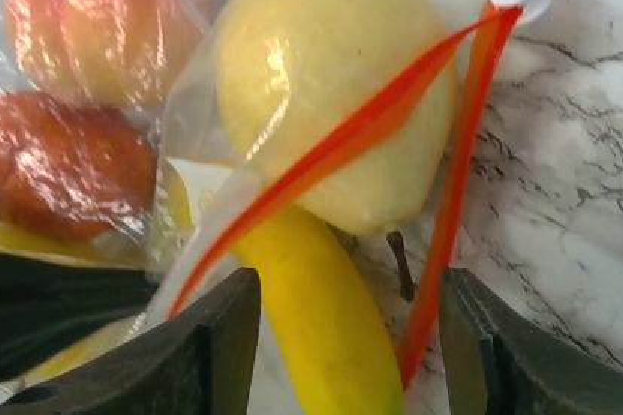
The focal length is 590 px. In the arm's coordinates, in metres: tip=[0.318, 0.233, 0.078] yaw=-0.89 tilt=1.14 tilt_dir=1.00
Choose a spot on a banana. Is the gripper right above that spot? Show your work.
Banana: pixel (321, 307)
Spot straight below the gripper: (456, 282)
Error right in the image ~ -0.027 m
Error up in the image ~ -0.008 m
Image right, in the arm's axes = (cos(yaw), sin(yaw)) = (cos(-0.89), sin(-0.89)) = (0.629, -0.777)
Image up, in the arm's axes = (-sin(yaw), cos(yaw)) = (0.777, 0.629)
Move = error right * image right + error up * image up = -0.027 * (0.629, -0.777) + (-0.008) * (0.777, 0.629) = (-0.023, 0.016) m
Goal = tip + move = (0.318, 0.233) + (-0.023, 0.016) = (0.295, 0.249) m
Distance to move = sqrt((-0.023)**2 + 0.016**2) = 0.028 m
Lined up (within 0.02 m)? 0.028 >= 0.02, so no
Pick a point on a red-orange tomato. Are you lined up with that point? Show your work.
Red-orange tomato: pixel (59, 171)
Spot straight below the gripper: (456, 282)
Error right in the image ~ -0.148 m
Error up in the image ~ 0.046 m
Image right, in the arm's axes = (cos(yaw), sin(yaw)) = (cos(-0.89), sin(-0.89)) = (0.629, -0.777)
Image up, in the arm's axes = (-sin(yaw), cos(yaw)) = (0.777, 0.629)
Move = error right * image right + error up * image up = -0.148 * (0.629, -0.777) + 0.046 * (0.777, 0.629) = (-0.057, 0.144) m
Goal = tip + move = (0.318, 0.233) + (-0.057, 0.144) = (0.261, 0.377) m
Distance to move = sqrt((-0.057)**2 + 0.144**2) = 0.155 m
Lined up (within 0.02 m)? 0.155 >= 0.02, so no
